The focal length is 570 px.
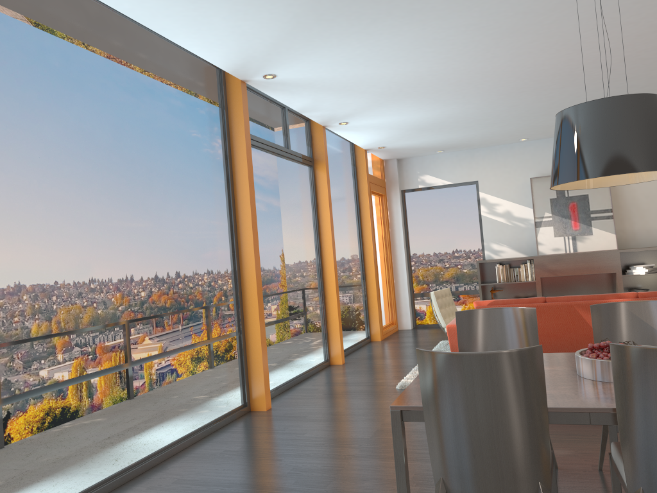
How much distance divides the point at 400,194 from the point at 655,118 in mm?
8159

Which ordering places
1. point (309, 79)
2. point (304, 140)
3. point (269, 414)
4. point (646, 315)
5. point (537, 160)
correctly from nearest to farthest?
point (646, 315), point (269, 414), point (309, 79), point (304, 140), point (537, 160)

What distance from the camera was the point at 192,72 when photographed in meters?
5.01

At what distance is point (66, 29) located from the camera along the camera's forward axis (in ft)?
12.0

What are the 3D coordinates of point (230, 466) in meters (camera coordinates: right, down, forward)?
(-0.67, 1.54, 3.90)

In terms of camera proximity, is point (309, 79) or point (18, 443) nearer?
point (18, 443)

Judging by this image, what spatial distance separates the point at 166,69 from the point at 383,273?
249 inches

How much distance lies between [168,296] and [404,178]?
6919 millimetres

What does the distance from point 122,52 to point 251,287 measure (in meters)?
2.32

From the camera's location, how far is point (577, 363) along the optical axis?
2.66 m

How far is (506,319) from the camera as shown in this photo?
3527 mm

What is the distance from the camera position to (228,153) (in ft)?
17.8

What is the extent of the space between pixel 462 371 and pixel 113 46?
3394 mm

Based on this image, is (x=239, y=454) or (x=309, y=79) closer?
(x=239, y=454)

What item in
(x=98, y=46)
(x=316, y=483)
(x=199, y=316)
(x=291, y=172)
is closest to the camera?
(x=316, y=483)

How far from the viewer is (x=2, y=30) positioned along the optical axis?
3.20 m

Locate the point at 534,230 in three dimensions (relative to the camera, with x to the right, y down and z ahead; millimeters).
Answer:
(3554, -196, 9804)

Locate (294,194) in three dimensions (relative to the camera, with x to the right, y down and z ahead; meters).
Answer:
(-0.42, -0.57, 6.92)

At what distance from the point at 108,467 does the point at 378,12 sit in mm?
3653

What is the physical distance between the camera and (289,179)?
6.83 meters

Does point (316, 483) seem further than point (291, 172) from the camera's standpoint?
No

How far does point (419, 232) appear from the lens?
1057 cm

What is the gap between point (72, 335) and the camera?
3.48m
